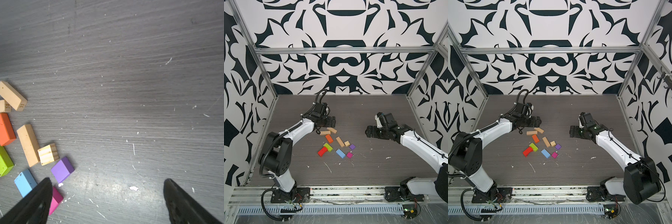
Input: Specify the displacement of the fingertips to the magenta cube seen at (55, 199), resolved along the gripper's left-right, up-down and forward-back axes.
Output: 0.091 m to the left; 0.140 m down; 0.072 m forward.
